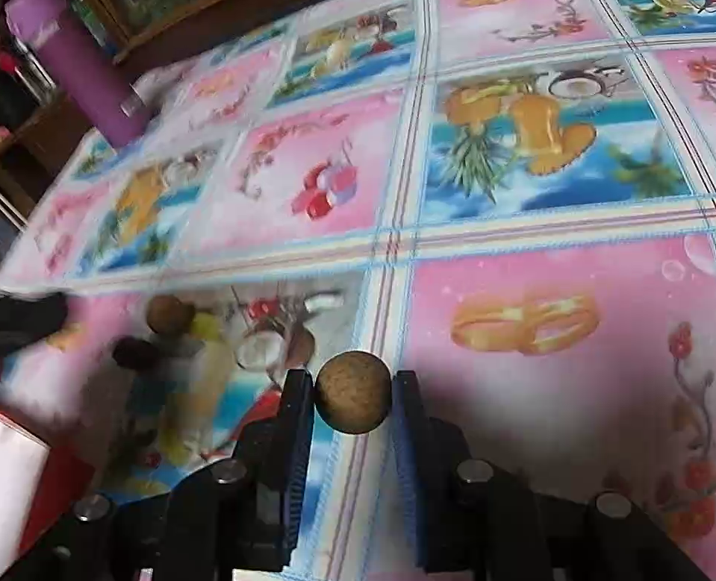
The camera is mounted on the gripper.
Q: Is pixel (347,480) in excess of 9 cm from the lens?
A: Yes.
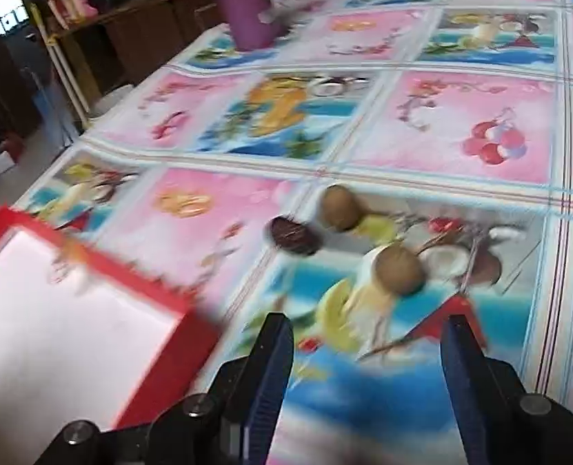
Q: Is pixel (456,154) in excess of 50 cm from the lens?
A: No.
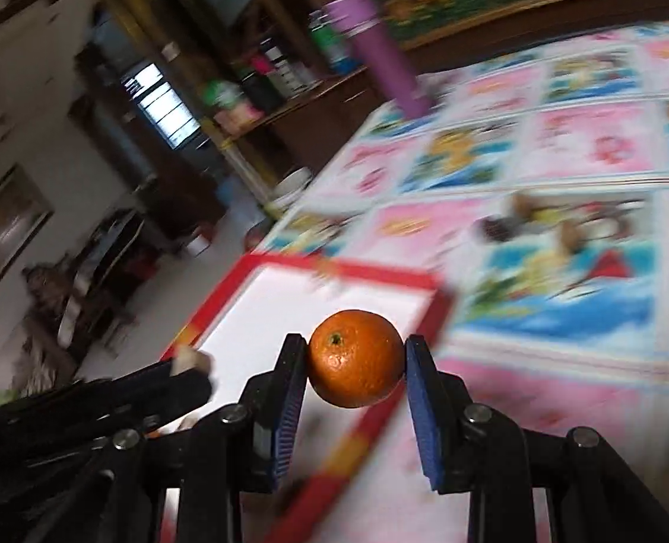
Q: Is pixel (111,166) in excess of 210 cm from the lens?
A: Yes.
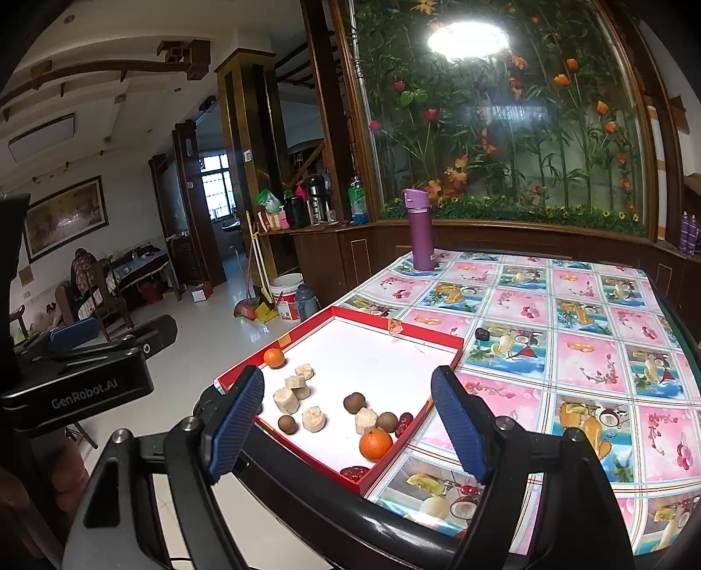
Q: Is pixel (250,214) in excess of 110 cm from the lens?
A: Yes.
